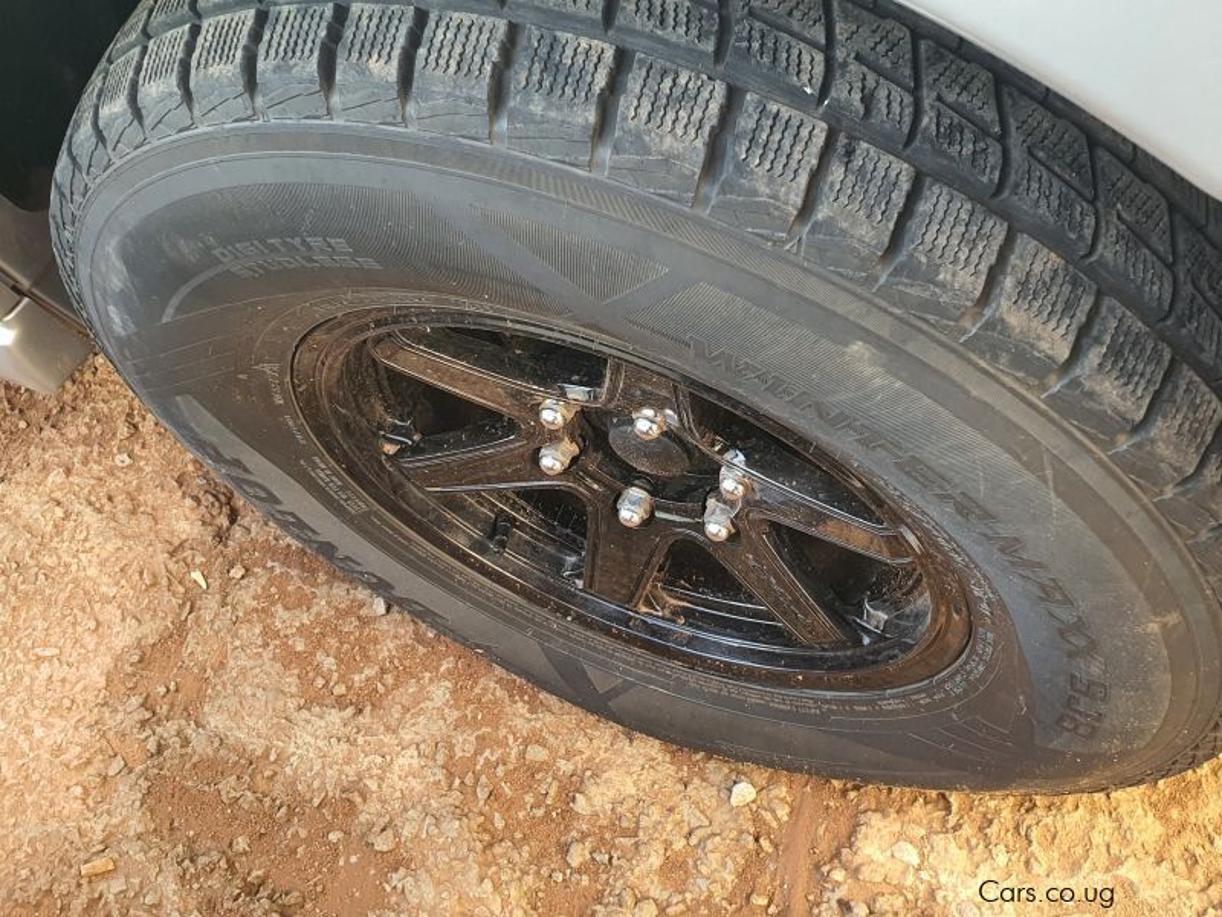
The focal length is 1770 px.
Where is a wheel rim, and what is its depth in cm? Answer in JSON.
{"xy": [631, 499], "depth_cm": 119.7}
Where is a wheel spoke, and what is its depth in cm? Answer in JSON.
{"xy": [469, 370], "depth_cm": 113.7}
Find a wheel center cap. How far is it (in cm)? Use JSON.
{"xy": [648, 450], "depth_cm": 112.8}
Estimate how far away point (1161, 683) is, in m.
1.068
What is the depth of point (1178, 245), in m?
0.962
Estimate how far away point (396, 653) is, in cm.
145.1
